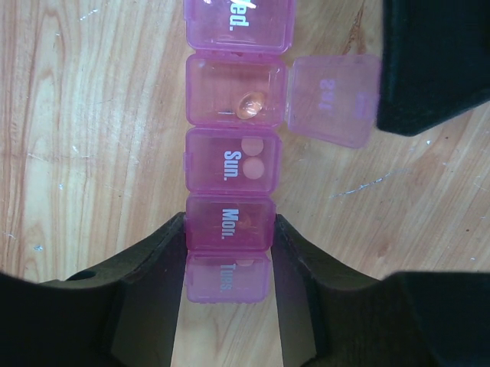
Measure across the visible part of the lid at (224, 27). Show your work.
Real size ≈ 3.9 cm
Opposite edges: (187, 27), (293, 27)
Size in the image = 293 − 187 = 106 px
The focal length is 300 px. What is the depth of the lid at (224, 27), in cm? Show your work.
Depth = focal length × real size / size in the image = 300 × 3.9 / 106 = 11.0 cm
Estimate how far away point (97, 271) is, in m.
0.08
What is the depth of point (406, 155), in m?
0.15
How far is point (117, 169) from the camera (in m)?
0.14
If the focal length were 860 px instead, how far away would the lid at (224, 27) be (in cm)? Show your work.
Depth = focal length × real size / size in the image = 860 × 3.9 / 106 = 31.6 cm
